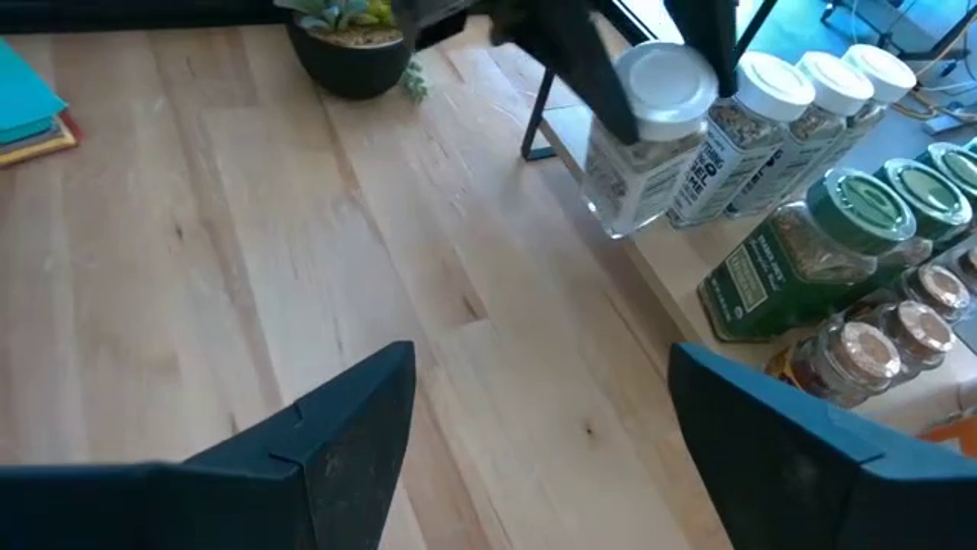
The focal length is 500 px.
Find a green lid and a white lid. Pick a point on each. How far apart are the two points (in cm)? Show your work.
Green lid: at (860, 213), depth ≈ 21.7 cm
White lid: at (666, 75), depth ≈ 21.0 cm
Difference in the image plane ≈ 10.6 cm
Depth difference = 21.7 - 21.0 = 0.7 cm
Total distance = sqrt(difference in the image plane^2 + depth difference^2) = sqrt(10.6^2 + 0.7^2) = 10.6 cm
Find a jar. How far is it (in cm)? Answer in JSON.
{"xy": [632, 173], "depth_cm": 23.7}
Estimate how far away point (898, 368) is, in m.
0.234
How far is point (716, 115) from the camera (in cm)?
29.0
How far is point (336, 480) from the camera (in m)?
0.067
